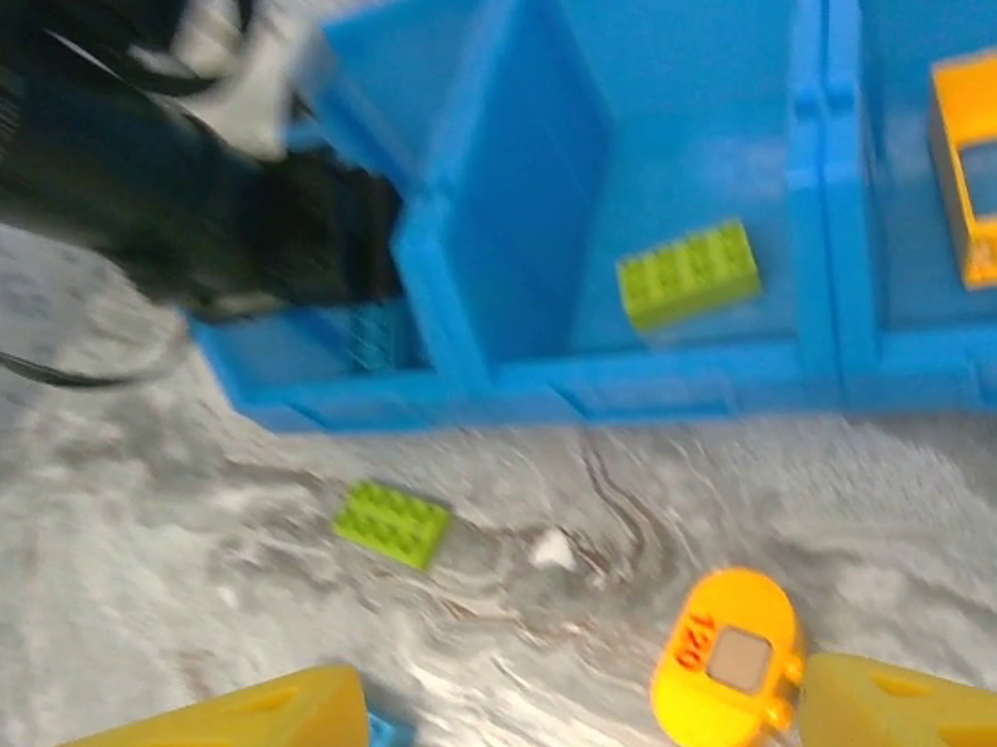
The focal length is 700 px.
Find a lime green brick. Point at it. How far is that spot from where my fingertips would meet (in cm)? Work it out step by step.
Where the fingertips would meet: at (582, 693), depth ≈ 9.3 cm
Lime green brick: at (704, 272), depth ≈ 32.2 cm
Ahead = object depth − fingertip depth = 32.2 − 9.3 = 22.9 cm
Right of the fingertips ≈ 5.9 cm
Down from the fingertips ≈ -10.8 cm
Total distance = √(ahead² + right² + down²) = √(22.9² + 5.9² + (-10.8)²) = 26.0 cm
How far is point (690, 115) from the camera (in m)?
0.403
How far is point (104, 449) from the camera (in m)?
0.508
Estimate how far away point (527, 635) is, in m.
0.302
